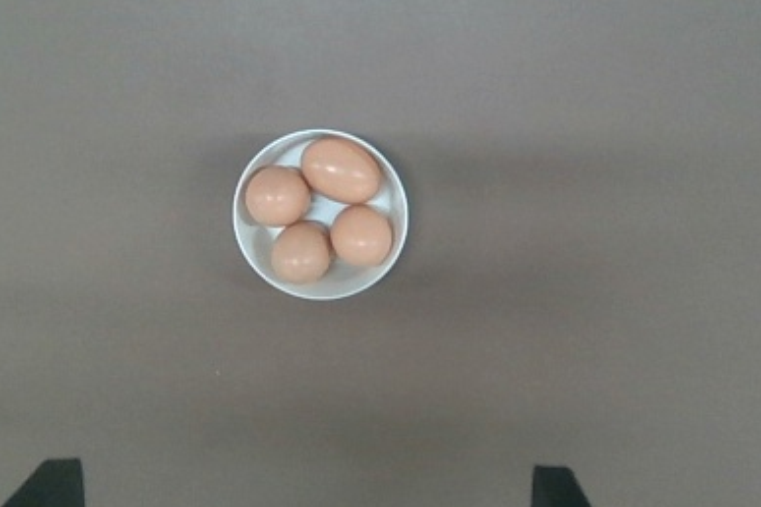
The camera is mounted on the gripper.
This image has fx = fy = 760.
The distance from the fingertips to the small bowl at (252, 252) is 37.2 cm.
